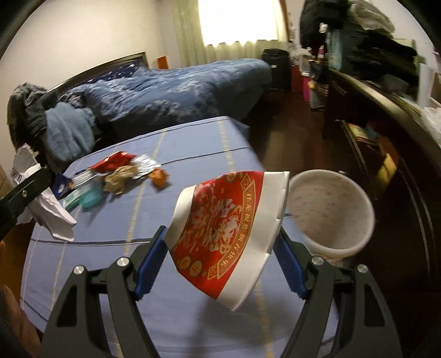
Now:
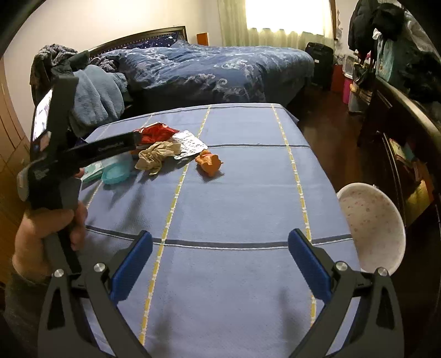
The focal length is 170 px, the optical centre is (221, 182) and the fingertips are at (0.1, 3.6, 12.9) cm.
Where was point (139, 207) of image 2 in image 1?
[110, 220]
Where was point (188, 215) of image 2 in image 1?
[146, 219]
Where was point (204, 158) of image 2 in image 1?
[155, 174]
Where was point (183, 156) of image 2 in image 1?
[140, 175]
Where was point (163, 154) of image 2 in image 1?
[124, 176]
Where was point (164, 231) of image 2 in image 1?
[128, 234]
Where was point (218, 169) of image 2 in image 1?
[166, 180]
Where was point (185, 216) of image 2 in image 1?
[144, 220]
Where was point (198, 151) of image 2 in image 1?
[153, 169]
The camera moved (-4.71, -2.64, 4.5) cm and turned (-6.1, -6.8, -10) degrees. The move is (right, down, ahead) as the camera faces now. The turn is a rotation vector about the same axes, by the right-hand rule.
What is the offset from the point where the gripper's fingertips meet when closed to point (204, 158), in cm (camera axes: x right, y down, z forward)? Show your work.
Same point in image 1: (155, 174)
Lens distortion: too large to triangulate
Estimated depth ≈ 22.7 cm
Right of the camera = (x − centre x) × depth ÷ focal length = (204 − 221) × 22.7 ÷ 170 = -2.3 cm
Down from the camera = (y − centre y) × depth ÷ focal length = (158 − 182) × 22.7 ÷ 170 = -3.2 cm
From the fingertips = (right, down, depth) − fingertips = (-2.3, -3.2, 22.7) − (0.1, 3.6, 12.9) = (-2.4, -6.8, 9.8) cm
Between the fingers? no
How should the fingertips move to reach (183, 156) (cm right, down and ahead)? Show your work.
Same point in image 1: (140, 175)
Lens distortion: too large to triangulate
Estimated depth ≈ 24.8 cm
Right of the camera ≈ -5.7 cm
Down from the camera ≈ -4.0 cm
From the fingertips = (right, down, depth) − fingertips = (-5.7, -4.0, 24.8) − (0.1, 3.6, 12.9) = (-5.8, -7.6, 11.9) cm
Between the fingers? no
